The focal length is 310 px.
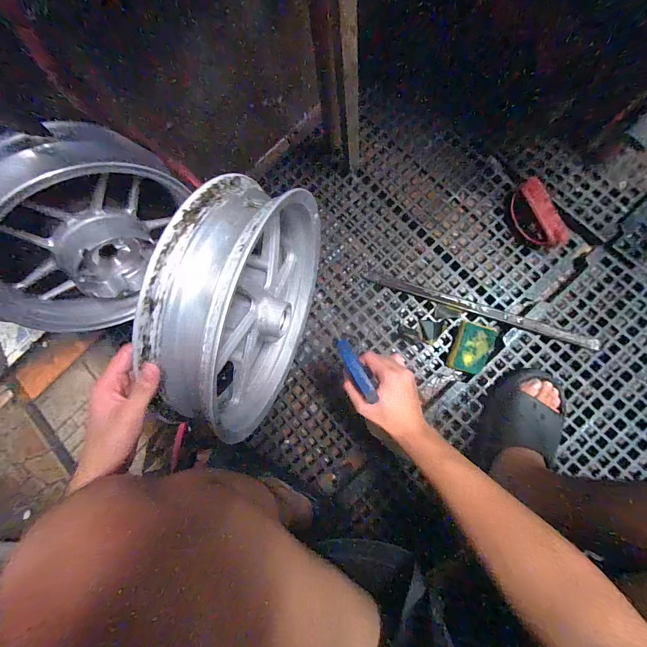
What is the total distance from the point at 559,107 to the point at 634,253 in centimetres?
33.2

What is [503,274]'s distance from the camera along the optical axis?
65.4 cm

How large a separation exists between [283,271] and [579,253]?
1.997ft

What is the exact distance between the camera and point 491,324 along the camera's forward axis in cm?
64.2

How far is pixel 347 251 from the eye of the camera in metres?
0.704

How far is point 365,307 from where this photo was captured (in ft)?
2.240

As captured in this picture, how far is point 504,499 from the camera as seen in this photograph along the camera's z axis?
0.320 meters

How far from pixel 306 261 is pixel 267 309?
190mm

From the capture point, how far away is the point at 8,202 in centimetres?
40.4

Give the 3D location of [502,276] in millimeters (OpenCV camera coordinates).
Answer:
(378, -99, 654)

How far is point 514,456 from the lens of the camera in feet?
1.822

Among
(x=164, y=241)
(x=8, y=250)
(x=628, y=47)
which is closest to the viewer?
(x=164, y=241)

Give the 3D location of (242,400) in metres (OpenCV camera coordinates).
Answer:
(-0.141, 0.133, 0.535)

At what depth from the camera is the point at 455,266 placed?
0.664 m

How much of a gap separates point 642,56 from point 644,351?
525 millimetres

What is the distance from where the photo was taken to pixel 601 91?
58.3 cm

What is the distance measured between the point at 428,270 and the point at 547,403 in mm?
340

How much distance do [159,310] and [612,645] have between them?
1.539 ft

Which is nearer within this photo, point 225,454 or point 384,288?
point 225,454

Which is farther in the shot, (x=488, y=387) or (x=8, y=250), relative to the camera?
(x=488, y=387)

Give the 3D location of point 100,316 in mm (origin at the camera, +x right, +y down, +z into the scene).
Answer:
(-496, -16, 688)

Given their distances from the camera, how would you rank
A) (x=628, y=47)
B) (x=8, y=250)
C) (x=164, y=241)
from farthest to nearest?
(x=628, y=47), (x=8, y=250), (x=164, y=241)

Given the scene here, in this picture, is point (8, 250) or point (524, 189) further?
point (524, 189)
